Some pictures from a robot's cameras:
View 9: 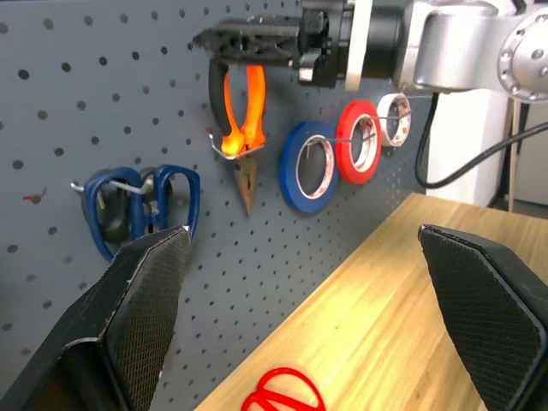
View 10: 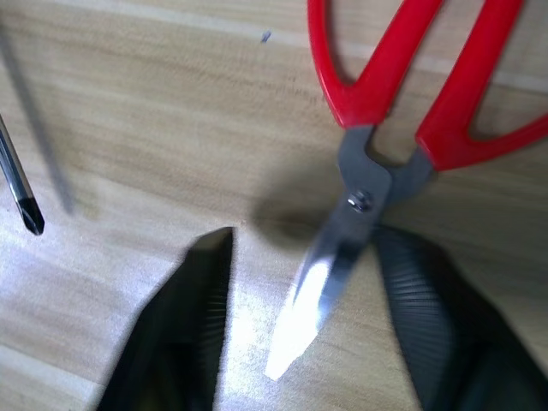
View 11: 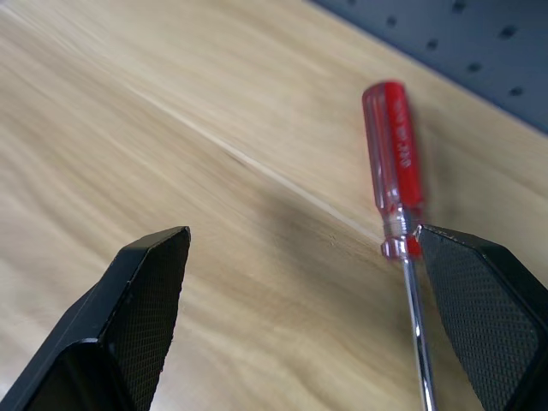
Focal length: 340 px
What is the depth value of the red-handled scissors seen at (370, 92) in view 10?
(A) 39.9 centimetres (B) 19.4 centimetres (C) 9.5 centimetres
C
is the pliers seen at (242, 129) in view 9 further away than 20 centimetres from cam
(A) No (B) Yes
B
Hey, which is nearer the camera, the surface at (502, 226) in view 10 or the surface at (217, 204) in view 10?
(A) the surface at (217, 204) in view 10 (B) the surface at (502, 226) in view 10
B
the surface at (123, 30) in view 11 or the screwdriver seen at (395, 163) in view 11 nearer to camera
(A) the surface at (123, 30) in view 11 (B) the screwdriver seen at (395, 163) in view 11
B
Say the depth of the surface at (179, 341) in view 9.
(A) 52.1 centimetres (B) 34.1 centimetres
B
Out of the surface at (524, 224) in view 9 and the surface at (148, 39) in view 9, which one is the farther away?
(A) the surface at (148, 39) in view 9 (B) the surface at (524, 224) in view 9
B
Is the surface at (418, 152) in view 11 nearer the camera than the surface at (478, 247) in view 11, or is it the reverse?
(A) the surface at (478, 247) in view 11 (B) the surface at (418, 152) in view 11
A
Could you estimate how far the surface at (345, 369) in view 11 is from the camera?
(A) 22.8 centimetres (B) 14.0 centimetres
B
